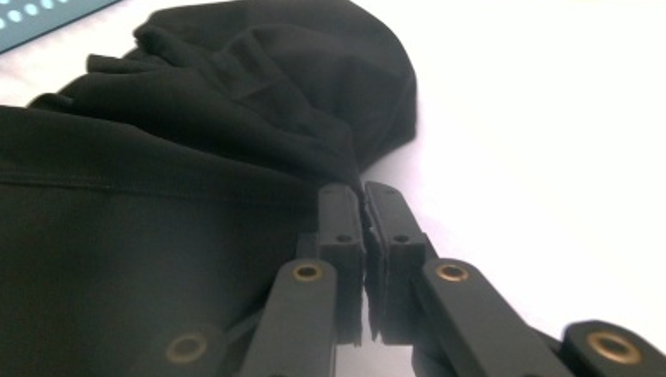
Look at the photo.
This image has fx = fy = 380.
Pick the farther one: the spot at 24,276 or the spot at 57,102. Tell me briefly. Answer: I'd go with the spot at 57,102.
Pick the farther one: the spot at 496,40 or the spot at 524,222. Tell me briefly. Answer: I'd go with the spot at 496,40.
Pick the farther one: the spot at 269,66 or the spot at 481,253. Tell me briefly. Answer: I'd go with the spot at 269,66.
